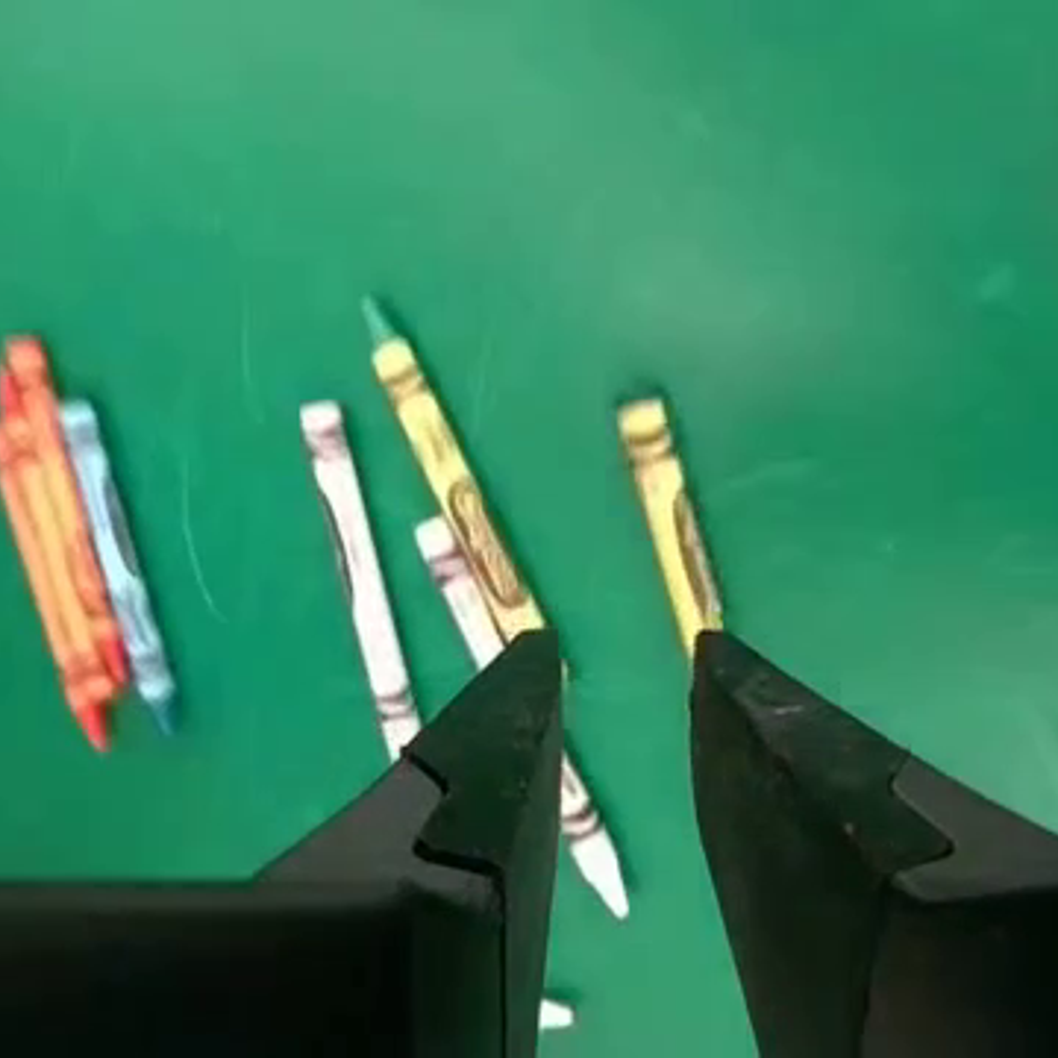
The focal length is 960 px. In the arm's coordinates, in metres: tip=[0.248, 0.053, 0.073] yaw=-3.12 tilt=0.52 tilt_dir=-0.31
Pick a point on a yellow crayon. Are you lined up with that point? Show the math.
Yellow crayon: at (668, 530)
Where the gripper would land: (809, 557)
Offset right in the image ≈ -0.025 m
Offset up in the image ≈ 0.004 m
Image right, in the arm's axes = (cos(yaw), sin(yaw)) = (cos(-3.12), sin(-3.12)) = (-1.000, -0.022)
Image up, in the arm's axes = (-sin(yaw), cos(yaw)) = (0.022, -1.000)
Move = offset right × image right + offset up × image up = -0.025 × (-1.000, -0.022) + 0.004 × (0.022, -1.000) = (0.025, -0.003) m
Goal = tip + move = (0.248, 0.053) + (0.025, -0.003) = (0.273, 0.050) m
Length of the move = √(0.025² + (-0.003)²) = 0.025 m
Lined up (within 0.02 m)? 0.025 ≥ 0.02, so no
